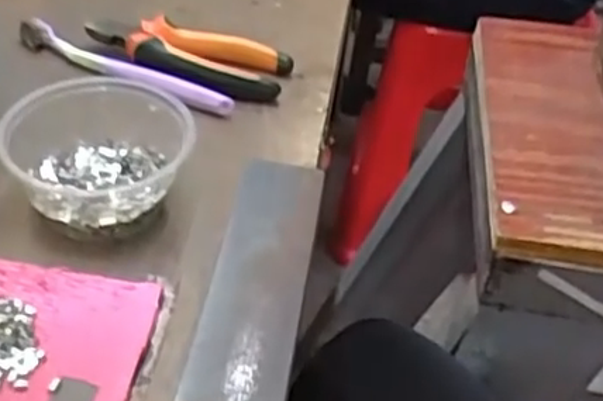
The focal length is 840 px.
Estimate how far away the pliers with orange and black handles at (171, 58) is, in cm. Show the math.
Endpoints: (85, 27), (279, 96)
Actual size ≈ 14.8 cm
Size in pixels = √((279 - 85)² + (96 - 27)²) = 206 px
Depth = focal length · actual size / size in pixels = 840 · 14.8 / 206 = 60.3 cm
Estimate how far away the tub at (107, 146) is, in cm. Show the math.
Endpoints: (0, 139), (196, 139)
Actual size ≈ 11.7 cm
Size in pixels = 196 - 0 = 196 px
Depth = focal length · actual size / size in pixels = 840 · 11.7 / 196 = 50.1 cm
